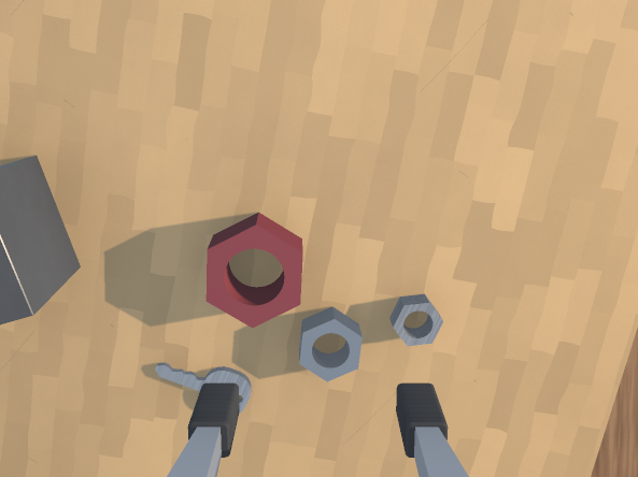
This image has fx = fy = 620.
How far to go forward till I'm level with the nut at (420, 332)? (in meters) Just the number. 0.121
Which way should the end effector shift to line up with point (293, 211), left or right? left
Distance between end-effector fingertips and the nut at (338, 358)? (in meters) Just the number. 0.129
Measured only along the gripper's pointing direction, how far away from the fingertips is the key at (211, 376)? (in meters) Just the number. 0.119
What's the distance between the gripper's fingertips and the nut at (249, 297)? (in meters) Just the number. 0.117
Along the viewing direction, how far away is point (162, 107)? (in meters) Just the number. 0.257
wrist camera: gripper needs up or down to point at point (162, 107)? up
